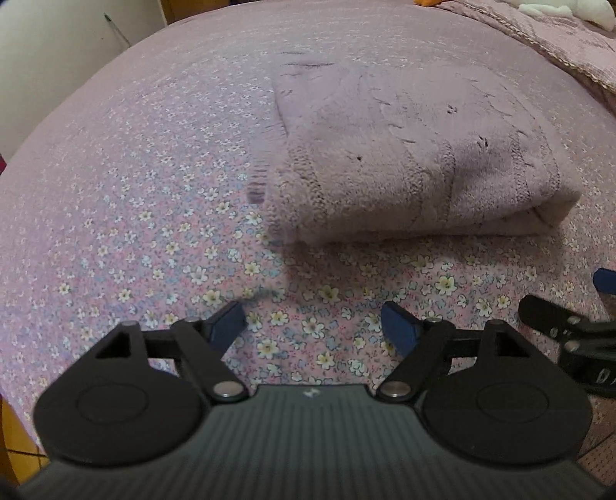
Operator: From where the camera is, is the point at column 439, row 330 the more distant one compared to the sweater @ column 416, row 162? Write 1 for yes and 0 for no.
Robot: 0
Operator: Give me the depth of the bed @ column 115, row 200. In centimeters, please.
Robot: 18.7 cm
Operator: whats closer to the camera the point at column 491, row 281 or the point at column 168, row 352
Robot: The point at column 168, row 352
